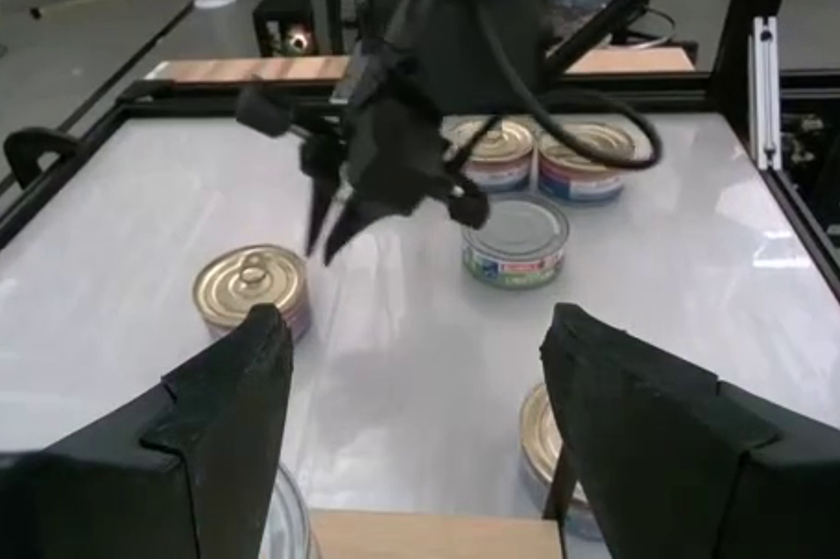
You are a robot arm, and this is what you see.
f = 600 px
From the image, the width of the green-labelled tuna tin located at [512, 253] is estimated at 7.9 centimeters.
